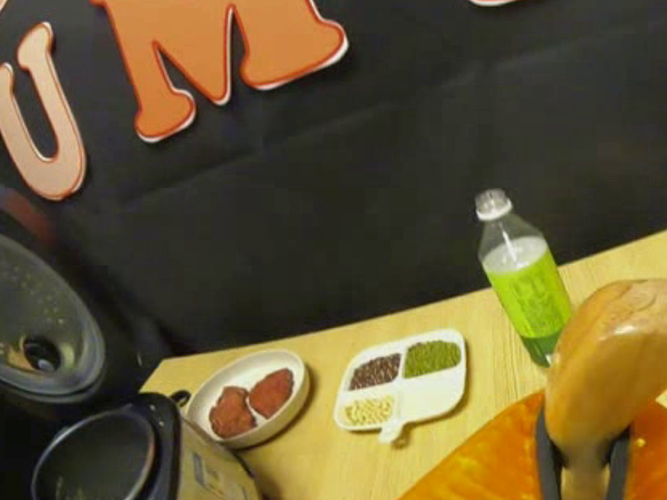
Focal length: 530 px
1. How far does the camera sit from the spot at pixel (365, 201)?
69.6 cm or so.
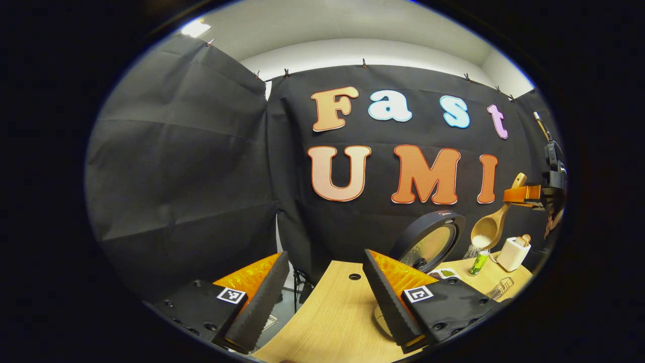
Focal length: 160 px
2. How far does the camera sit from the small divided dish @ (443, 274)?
48.4 cm or so.
